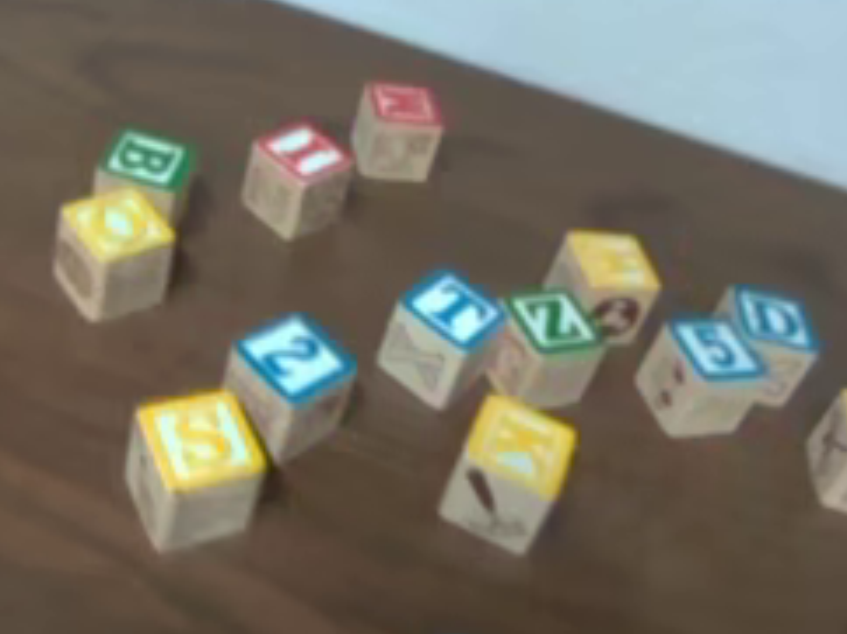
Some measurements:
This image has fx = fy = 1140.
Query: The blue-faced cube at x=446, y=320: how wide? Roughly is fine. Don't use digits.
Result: Thirty-five millimetres
